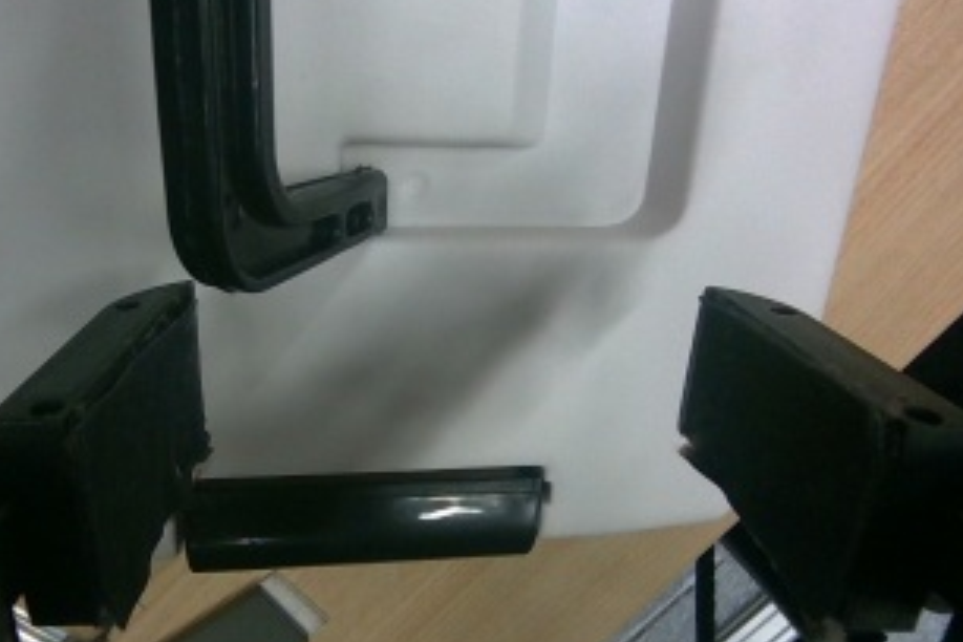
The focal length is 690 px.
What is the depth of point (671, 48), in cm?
11.5
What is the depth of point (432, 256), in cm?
11.8
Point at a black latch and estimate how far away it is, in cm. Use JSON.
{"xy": [369, 520], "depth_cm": 12.8}
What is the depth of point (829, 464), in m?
0.072
